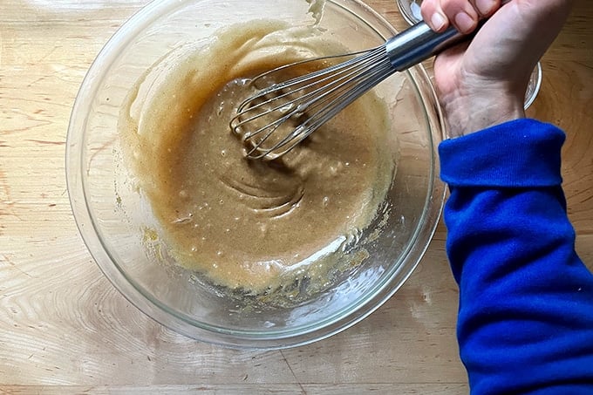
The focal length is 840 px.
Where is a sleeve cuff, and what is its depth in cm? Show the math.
Position in the image: (504, 156)
Edges: (440, 163), (560, 150)
Span in the image = sqrt((560 - 440)**2 + (163 - 150)**2) = 121 px
Physical span ~ 8.2 cm
Depth = focal length * physical span / span in the image = 840 * 8.2 / 121 = 56.9 cm
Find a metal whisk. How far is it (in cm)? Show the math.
Position in the image: (326, 90)
Edges: (237, 133), (452, 27)
Span in the image = sqrt((452 - 237)**2 + (133 - 27)**2) = 240 px
Physical span ~ 18.5 cm
Depth = focal length * physical span / span in the image = 840 * 18.5 / 240 = 64.8 cm
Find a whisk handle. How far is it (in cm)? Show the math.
Position in the image: (419, 44)
Edges: (387, 55), (464, 35)
Span in the image = sqrt((464 - 387)**2 + (55 - 35)**2) = 80 px
Physical span ~ 5.4 cm
Depth = focal length * physical span / span in the image = 840 * 5.4 / 80 = 56.7 cm
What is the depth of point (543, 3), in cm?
55.7
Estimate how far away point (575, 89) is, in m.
0.671
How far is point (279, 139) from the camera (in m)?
0.678
